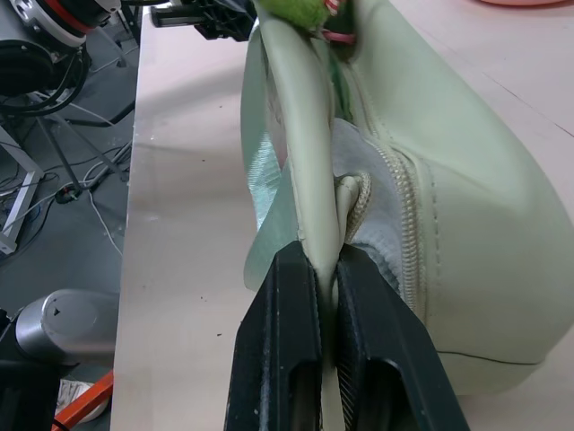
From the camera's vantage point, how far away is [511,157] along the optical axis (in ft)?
0.303

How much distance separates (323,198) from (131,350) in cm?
21.3

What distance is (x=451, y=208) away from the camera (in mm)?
84

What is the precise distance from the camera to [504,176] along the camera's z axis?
88 millimetres

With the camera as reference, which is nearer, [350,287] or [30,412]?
[350,287]

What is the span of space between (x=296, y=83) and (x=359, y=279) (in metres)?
0.059

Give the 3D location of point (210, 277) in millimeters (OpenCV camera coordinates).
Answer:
(-55, 46, 263)

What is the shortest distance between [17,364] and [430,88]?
0.420 m

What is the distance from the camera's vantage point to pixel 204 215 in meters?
0.306

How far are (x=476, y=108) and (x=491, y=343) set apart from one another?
0.065m

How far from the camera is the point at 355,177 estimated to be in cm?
9.2

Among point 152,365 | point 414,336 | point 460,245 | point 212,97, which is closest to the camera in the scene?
point 414,336

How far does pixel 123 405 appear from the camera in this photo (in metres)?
0.214

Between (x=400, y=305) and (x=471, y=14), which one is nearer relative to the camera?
(x=400, y=305)

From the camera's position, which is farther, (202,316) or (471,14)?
(471,14)

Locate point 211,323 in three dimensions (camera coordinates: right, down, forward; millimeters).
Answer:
(-49, 72, 240)

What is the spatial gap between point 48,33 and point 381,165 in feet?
1.121

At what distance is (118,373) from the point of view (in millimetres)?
228

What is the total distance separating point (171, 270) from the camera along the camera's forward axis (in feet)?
0.897

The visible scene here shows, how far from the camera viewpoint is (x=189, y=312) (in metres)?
0.247

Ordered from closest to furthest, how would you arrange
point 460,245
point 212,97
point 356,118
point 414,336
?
1. point 414,336
2. point 460,245
3. point 356,118
4. point 212,97

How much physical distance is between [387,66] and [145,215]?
0.253m

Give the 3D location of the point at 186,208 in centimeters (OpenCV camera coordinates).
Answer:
(-8.7, -0.7, 31.5)
